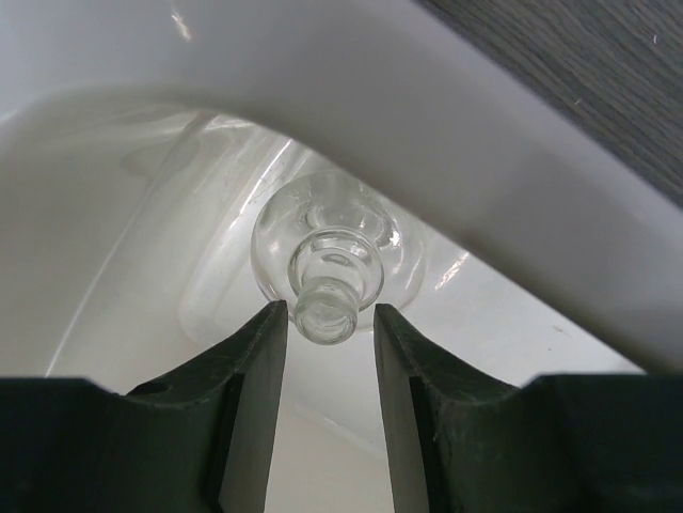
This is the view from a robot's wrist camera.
Tell me the distance between the spot at pixel <177, 86> and the spot at pixel <99, 217>.
1. 2.7 cm 2. 9.1 cm 3. 5.0 cm 4. 1.5 cm
2
Is the gap between the camera and the spot at pixel <602, 185> smaller than 16 cm?
1. No 2. Yes
1
How far away does the spot at pixel <510, 90> sit from the point where this was shot?
1. 40.5 cm 2. 19.1 cm
2
